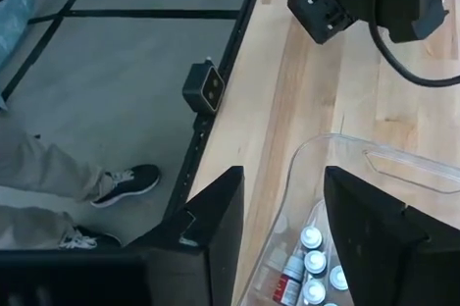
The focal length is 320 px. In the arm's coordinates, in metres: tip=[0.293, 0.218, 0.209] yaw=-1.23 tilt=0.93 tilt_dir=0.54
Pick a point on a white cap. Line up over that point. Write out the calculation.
White cap: pixel (313, 290)
Spot straight below the gripper: (332, 267)
Error right in the image ≈ -0.016 m
Error up in the image ≈ -0.021 m
Image right, in the arm's axes = (cos(yaw), sin(yaw)) = (cos(-1.23), sin(-1.23)) = (0.334, -0.942)
Image up, in the arm's axes = (-sin(yaw), cos(yaw)) = (0.942, 0.334)
Move = error right × image right + error up × image up = -0.016 × (0.334, -0.942) + (-0.021) × (0.942, 0.334) = (-0.025, 0.008) m
Target = tip + move = (0.293, 0.218) + (-0.025, 0.008) = (0.268, 0.226) m
Distance to move = √((-0.025)² + 0.008²) = 0.026 m
Lined up already (within 0.02 m)? 0.026 ≥ 0.02, so no
